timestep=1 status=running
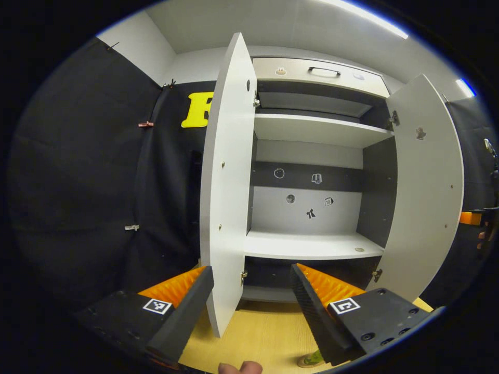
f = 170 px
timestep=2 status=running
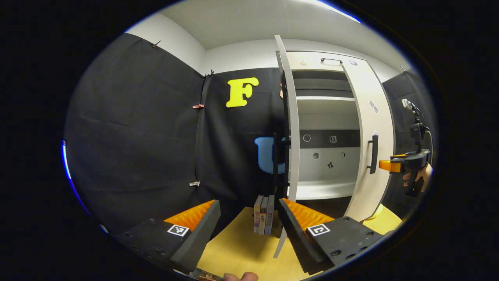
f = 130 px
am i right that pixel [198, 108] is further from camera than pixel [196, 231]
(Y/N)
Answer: Y.
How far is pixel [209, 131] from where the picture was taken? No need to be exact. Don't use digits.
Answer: One hundred five centimetres.
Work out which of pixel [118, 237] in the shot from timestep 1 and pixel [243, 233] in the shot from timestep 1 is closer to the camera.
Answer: Pixel [243, 233] in the shot from timestep 1.
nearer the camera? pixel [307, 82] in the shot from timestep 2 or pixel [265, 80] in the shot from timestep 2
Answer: Pixel [307, 82] in the shot from timestep 2.
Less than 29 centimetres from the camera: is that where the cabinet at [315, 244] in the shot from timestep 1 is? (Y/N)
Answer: N.
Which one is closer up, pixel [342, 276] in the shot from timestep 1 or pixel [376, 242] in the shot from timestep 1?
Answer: Pixel [376, 242] in the shot from timestep 1.
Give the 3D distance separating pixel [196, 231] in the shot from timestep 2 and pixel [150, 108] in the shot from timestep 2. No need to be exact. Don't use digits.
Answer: Seventy-nine centimetres.
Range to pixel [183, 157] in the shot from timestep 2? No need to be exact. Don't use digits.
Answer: Eighty-five centimetres.
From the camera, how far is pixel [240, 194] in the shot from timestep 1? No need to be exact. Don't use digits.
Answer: Thirty-six centimetres.
